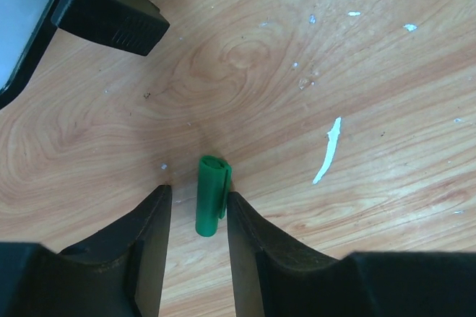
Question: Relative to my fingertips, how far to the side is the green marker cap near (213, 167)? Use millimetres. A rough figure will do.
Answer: right by 7 mm

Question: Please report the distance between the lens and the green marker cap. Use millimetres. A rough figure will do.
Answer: approx. 135 mm

